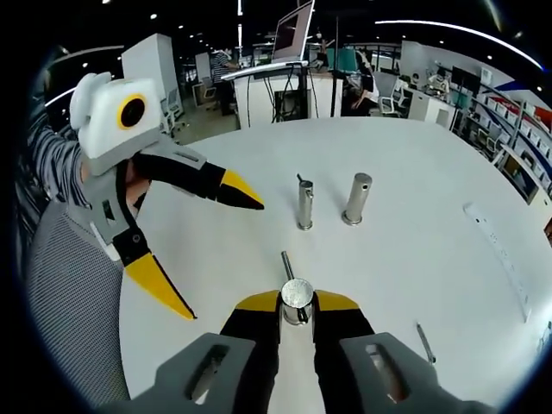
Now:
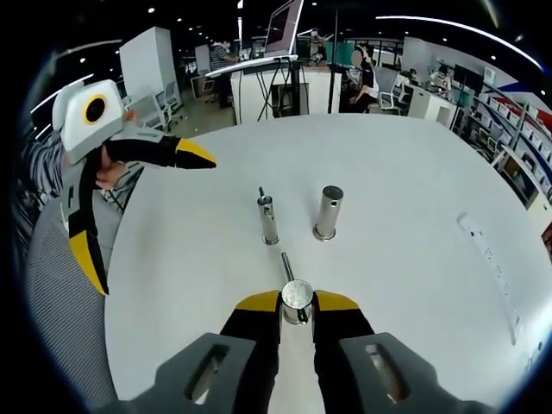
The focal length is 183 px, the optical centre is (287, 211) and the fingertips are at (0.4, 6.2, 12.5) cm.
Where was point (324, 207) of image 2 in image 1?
[354, 192]
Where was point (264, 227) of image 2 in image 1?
[299, 212]
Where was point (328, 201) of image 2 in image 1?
[359, 186]
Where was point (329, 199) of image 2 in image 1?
[360, 183]
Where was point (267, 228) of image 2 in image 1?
[302, 214]
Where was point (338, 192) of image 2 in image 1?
[367, 178]
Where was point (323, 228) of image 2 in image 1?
[352, 213]
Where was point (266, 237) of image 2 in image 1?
[299, 222]
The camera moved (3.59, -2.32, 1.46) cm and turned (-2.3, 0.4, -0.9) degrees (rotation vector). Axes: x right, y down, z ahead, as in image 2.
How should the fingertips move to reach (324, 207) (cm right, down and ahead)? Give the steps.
Match in image 1: (354, 192)
Lens distortion: too large to triangulate
Estimated depth ~ 17.1 cm
Right of the camera = (x - centre x) * depth / focal length = (324 - 287) * 17.1 / 183 = 3.5 cm
Down from the camera = (y - centre y) * depth / focal length = (207 - 211) * 17.1 / 183 = -0.4 cm
Offset = (right, down, depth) - fingertips = (3.5, -0.4, 17.1) - (0.4, 6.2, 12.5) = (3.1, -6.6, 4.6) cm
Is that point where the fingertips would close? no
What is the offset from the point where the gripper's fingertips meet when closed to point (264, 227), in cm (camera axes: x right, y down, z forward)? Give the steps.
Match in image 1: (299, 212)
Lens distortion: small
Without the rotation = (299, 212) rotated by (2.3, -0.4, 0.9) degrees = (298, 205)
Shift in x = 298 - 264 = 34 px
Pixels from centre = 298 - 287 = 11 px
Depth = (focal length * move right - pixels from centre * move ahead) / shift = (183 * 3.59 - 11 * 1.46) / 34 = (656.97 - 16.06) / 34 = 640.91 / 34 = 18.9 cm
Right of the camera = (x - centre x) * depth / focal length = (264 - 287) * 18.9 / 183 = -2.4 cm
Down from the camera = (y - centre y) * depth / focal length = (227 - 211) * 18.9 / 183 = 1.7 cm
Offset = (right, down, depth) - fingertips = (-2.4, 1.7, 18.9) - (0.4, 6.2, 12.5) = (-2.8, -4.5, 6.4) cm
Is that point where the fingertips would close? no
